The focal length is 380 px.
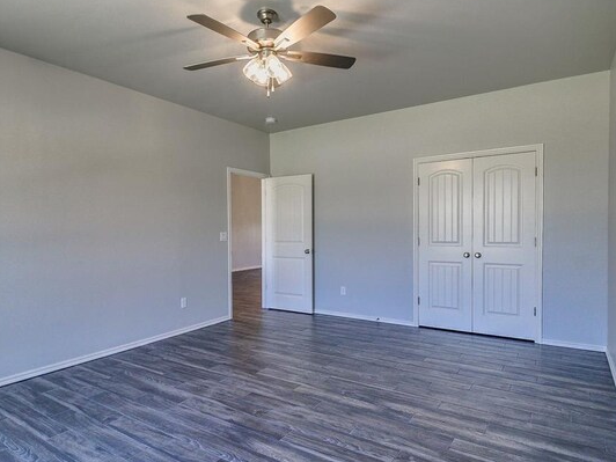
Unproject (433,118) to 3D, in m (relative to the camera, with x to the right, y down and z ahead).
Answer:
(1.53, -1.37, 4.77)

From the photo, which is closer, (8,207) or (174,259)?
(8,207)

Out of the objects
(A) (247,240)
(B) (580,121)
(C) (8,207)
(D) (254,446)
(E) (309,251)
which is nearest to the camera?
(D) (254,446)

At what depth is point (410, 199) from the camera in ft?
16.2

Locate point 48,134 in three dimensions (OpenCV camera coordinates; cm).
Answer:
(-235, -87, 337)

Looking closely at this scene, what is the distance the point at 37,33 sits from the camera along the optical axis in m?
2.85

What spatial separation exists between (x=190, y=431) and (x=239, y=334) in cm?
219

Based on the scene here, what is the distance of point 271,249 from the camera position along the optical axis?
6002mm

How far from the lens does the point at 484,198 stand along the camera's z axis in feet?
14.7

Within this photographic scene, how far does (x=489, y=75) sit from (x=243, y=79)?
245 centimetres

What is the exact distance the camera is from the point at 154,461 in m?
2.07

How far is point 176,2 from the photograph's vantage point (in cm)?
254

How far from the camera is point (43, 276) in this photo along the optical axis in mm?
3298

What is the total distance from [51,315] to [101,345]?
604 mm

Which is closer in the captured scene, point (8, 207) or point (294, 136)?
point (8, 207)

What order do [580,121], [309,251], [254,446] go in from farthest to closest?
[309,251], [580,121], [254,446]

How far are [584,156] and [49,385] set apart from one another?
542 centimetres

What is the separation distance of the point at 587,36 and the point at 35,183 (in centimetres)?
473

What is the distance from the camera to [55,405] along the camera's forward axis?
270cm

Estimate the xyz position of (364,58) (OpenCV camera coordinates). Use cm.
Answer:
(49, -152, 344)

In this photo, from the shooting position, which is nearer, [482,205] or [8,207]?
[8,207]

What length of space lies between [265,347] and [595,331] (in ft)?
11.1

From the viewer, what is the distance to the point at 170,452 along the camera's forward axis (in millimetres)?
2156
